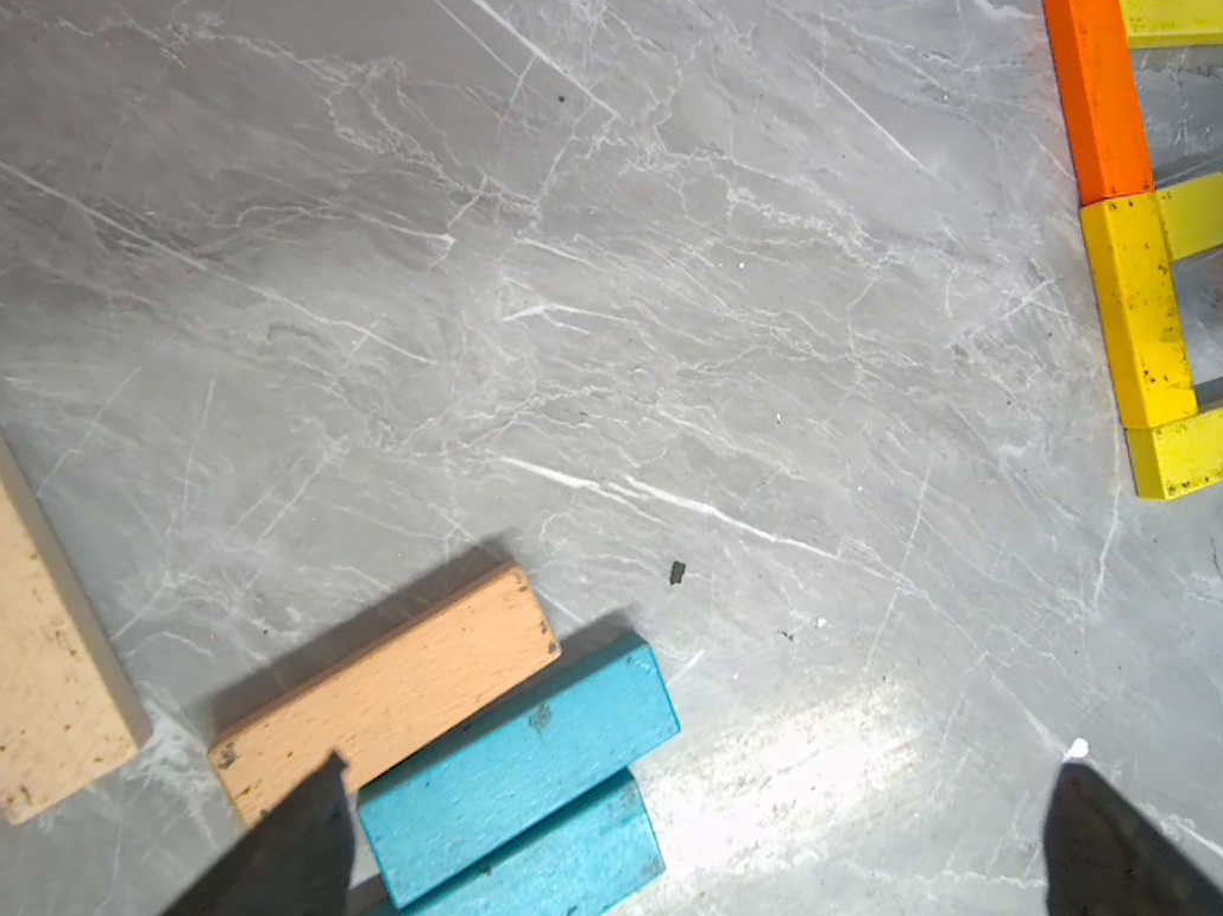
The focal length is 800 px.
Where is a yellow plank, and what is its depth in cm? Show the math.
Position in the image: (1130, 265)
Opposite edges: (1118, 199), (1161, 424)
Span in pixels = √((1161 - 1118)² + (424 - 199)²) = 229 px
True span ≈ 9.0 cm
Depth = focal length · true span / span in pixels = 800 · 9.0 / 229 = 31.4 cm
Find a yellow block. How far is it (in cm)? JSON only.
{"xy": [1178, 2], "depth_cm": 35.5}
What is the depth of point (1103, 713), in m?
0.326
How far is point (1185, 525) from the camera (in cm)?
35.1
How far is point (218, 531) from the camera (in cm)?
22.2
